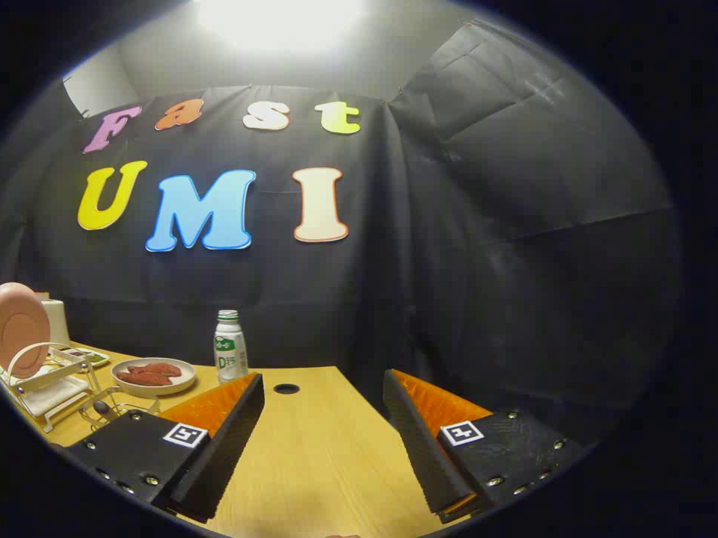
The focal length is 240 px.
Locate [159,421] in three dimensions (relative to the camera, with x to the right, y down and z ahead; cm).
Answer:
(-7.4, 6.7, 5.1)

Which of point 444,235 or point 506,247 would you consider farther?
point 444,235

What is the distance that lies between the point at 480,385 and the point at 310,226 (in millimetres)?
709

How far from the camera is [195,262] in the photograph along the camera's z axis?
0.60 m

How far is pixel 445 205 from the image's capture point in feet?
2.22

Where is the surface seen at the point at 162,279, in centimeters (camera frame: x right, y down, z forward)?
(-57.2, 3.0, 55.2)

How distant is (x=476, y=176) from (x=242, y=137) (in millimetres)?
829

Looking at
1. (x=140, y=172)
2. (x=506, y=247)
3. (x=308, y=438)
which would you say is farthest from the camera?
(x=140, y=172)

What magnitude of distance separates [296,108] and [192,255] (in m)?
0.84

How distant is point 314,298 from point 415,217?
1.471 feet

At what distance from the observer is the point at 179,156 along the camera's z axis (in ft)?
2.10

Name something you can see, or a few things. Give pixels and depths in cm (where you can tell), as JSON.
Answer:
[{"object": "small white bottle", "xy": [230, 347], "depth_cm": 35.9}, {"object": "wire basket", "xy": [111, 409]}, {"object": "shallow dish", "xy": [153, 376], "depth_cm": 31.6}, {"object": "pink plate", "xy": [16, 327]}, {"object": "white wire dish rack", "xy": [47, 377]}]

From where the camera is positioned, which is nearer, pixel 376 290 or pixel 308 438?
pixel 308 438

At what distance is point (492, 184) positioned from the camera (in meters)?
0.52

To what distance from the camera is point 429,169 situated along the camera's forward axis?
73.0 centimetres

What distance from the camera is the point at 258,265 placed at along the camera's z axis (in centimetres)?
67.3

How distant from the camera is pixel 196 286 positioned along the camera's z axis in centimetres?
59.2

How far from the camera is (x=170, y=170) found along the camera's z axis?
0.62 meters
